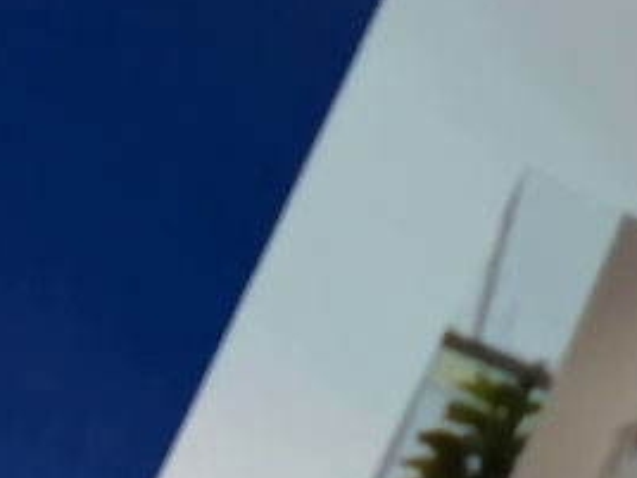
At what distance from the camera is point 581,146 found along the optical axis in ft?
0.398

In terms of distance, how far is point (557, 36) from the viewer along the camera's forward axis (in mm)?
121

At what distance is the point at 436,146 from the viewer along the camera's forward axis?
0.405 ft

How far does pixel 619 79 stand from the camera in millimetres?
120

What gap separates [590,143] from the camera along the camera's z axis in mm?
121

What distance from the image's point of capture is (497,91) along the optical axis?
122 mm
